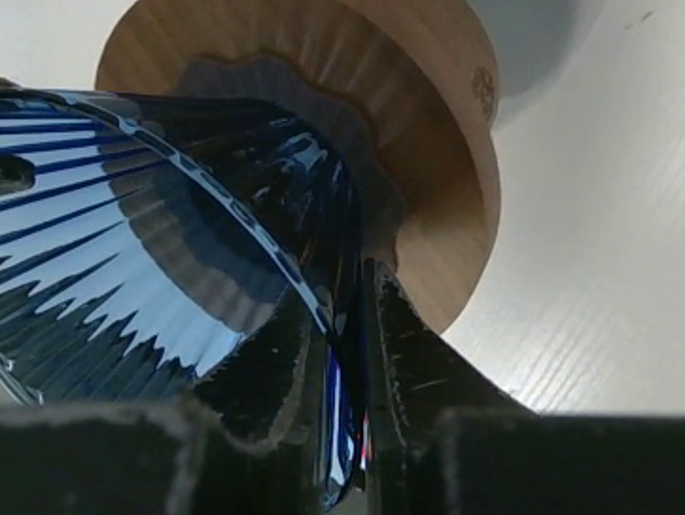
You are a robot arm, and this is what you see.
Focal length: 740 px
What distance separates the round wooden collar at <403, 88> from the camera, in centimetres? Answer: 13.8 centimetres
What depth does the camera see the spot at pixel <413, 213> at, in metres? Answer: 0.153 metres
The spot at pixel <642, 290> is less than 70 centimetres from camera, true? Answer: Yes
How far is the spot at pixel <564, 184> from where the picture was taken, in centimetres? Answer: 29.3 centimetres
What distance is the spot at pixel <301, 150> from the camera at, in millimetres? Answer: 146 millimetres
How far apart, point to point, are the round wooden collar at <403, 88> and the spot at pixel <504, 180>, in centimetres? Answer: 17.5 centimetres
